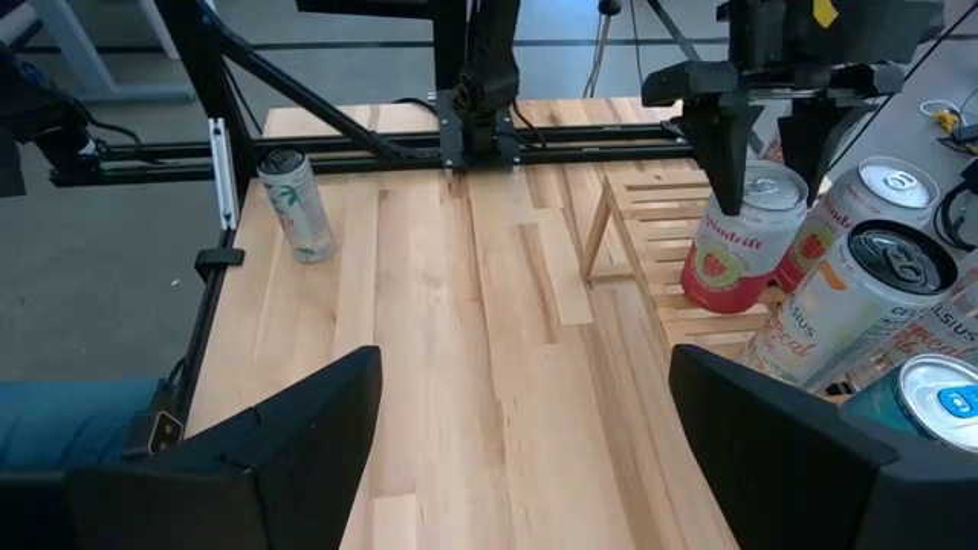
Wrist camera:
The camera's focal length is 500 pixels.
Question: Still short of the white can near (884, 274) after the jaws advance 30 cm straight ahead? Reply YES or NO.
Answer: NO.

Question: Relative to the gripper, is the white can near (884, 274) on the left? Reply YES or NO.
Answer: NO.

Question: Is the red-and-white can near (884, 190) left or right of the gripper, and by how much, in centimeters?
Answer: 28.2 cm right.

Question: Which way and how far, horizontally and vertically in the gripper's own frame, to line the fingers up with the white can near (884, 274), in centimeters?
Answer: 20.3 cm right and 3.4 cm down.

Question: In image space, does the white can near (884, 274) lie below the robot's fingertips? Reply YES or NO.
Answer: NO.

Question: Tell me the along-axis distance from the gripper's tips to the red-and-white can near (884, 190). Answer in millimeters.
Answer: 263 mm.

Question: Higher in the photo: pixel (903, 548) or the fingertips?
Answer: The fingertips.

